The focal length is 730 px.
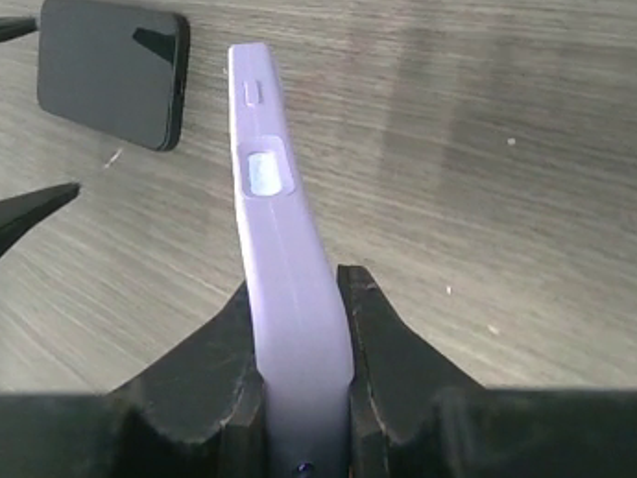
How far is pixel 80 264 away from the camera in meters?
0.451

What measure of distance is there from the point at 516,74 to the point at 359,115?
69mm

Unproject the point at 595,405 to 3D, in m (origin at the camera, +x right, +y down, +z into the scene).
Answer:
(0.013, 0.008, 0.034)

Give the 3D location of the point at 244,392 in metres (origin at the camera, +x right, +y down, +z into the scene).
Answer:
(-0.008, 0.017, 0.082)

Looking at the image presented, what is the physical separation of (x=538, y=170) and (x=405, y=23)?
0.075m

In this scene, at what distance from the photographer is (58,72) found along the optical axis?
0.433m

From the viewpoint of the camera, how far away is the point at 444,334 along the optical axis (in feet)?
0.859

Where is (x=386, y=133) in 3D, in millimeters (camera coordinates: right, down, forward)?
(26, -40, 271)

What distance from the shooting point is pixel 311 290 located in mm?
99

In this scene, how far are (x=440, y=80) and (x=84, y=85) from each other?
0.243 m

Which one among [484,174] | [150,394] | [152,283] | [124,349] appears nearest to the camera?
[150,394]

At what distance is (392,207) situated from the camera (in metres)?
0.272

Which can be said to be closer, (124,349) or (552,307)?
(552,307)

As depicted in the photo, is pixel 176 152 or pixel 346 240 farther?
pixel 176 152

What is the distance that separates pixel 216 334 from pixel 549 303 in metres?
0.157

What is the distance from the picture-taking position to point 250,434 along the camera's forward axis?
0.071 m

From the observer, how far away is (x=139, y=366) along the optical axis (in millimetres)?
413

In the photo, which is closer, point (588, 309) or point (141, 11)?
point (588, 309)

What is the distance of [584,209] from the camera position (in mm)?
220

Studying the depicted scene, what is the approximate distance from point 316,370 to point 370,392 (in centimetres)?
1.2

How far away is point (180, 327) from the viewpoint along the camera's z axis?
0.381 meters

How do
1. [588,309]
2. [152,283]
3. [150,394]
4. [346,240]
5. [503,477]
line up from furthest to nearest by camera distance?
[152,283]
[346,240]
[588,309]
[150,394]
[503,477]

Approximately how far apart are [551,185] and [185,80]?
20.1 centimetres
